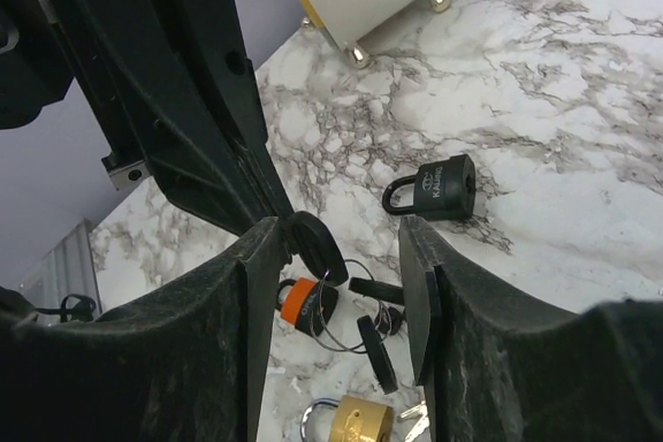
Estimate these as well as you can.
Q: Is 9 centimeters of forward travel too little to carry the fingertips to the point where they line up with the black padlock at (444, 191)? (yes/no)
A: Yes
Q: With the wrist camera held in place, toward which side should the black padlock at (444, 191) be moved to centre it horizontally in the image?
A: Left
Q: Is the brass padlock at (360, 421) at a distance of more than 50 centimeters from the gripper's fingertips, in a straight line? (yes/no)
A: No
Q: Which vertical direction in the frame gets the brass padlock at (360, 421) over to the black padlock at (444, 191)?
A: Up
